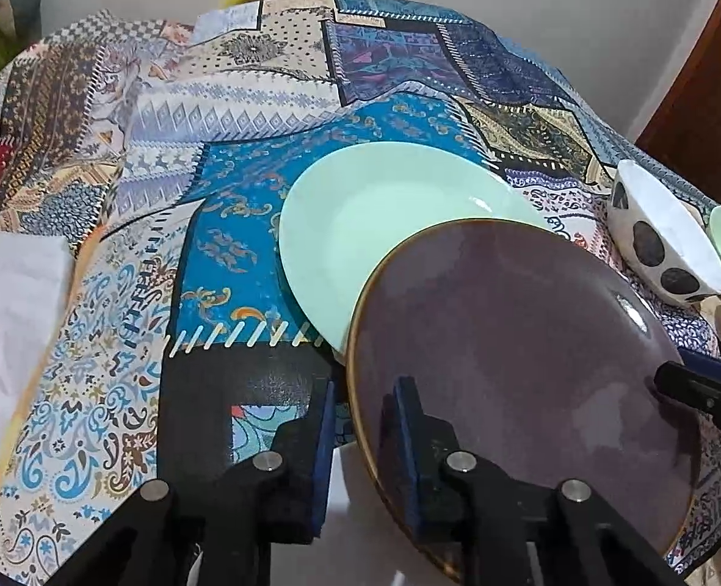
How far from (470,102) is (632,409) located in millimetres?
355

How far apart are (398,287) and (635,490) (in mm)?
147

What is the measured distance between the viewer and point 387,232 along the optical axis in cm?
21.6

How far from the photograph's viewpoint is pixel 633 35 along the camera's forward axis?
3.873 ft

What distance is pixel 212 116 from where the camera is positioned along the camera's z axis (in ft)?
1.105

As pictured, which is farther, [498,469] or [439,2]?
[439,2]

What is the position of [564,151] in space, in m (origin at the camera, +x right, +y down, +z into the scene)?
(0.255, -0.178, 0.397)

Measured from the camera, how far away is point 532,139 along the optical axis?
0.388 meters

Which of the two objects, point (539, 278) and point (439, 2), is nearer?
point (539, 278)

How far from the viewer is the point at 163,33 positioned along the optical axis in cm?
50.1

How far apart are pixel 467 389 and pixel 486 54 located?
1.926ft

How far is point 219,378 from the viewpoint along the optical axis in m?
0.149

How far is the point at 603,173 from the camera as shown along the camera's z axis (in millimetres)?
402

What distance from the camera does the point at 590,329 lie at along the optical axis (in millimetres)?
174

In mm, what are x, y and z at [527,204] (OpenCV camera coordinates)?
(119, -63, 245)

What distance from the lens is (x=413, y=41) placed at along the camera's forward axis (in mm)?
520

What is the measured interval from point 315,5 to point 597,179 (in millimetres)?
532

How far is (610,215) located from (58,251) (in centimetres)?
51.1

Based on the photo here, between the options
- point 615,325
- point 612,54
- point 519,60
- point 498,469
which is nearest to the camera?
point 498,469

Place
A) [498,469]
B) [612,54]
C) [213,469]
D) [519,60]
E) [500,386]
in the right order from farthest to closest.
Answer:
[612,54] > [519,60] > [500,386] > [213,469] > [498,469]

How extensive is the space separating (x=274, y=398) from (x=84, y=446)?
10.6 centimetres

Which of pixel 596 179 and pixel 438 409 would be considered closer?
pixel 438 409

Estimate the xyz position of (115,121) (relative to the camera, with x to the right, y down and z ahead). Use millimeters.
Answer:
(-391, -272, 457)
